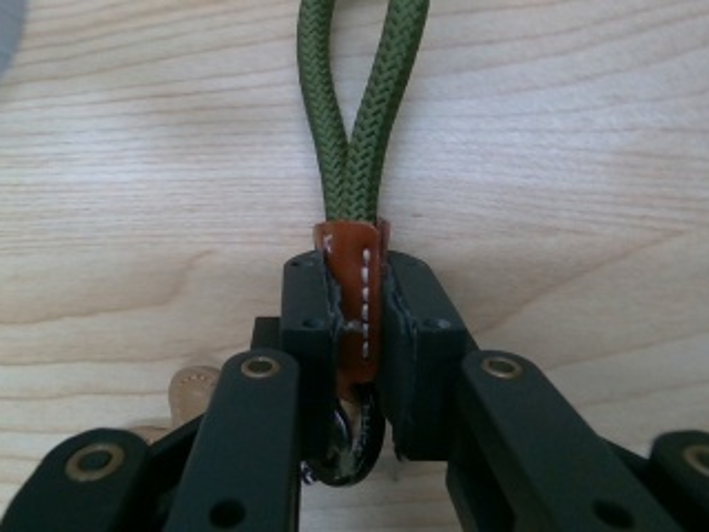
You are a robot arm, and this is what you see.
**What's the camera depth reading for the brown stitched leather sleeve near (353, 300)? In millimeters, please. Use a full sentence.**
The range from the camera to the brown stitched leather sleeve near (353, 300) is 89 millimetres.

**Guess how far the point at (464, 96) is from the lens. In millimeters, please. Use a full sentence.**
The point at (464, 96) appears at a camera distance of 114 millimetres.

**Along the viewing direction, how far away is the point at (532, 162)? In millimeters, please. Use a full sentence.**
In this image, the depth of the point at (532, 162) is roughly 113 millimetres.

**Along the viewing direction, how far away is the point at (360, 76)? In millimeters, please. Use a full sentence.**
From where the picture was taken, the point at (360, 76) is about 111 millimetres away.

